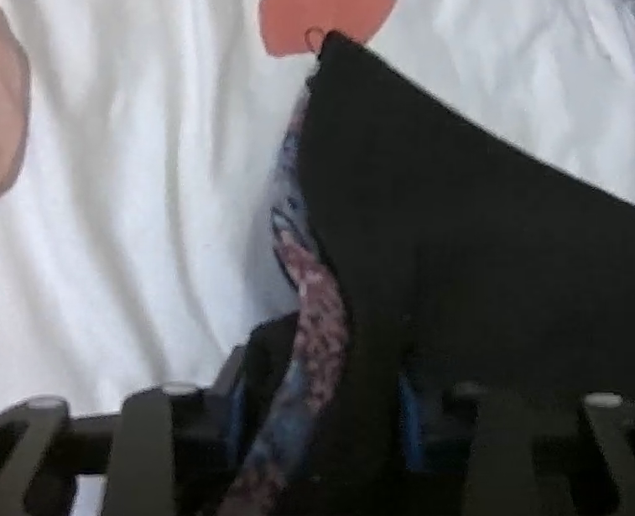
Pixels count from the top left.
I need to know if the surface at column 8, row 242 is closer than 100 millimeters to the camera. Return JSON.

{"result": false}

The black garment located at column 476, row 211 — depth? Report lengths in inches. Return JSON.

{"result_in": 8.0}

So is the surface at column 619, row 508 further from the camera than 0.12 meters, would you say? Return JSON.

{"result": false}

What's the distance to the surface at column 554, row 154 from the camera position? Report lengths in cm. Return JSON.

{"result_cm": 26.9}

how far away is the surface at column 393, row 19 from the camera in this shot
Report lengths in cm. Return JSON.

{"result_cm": 24.8}

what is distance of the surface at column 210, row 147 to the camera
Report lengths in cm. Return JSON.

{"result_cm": 19.2}

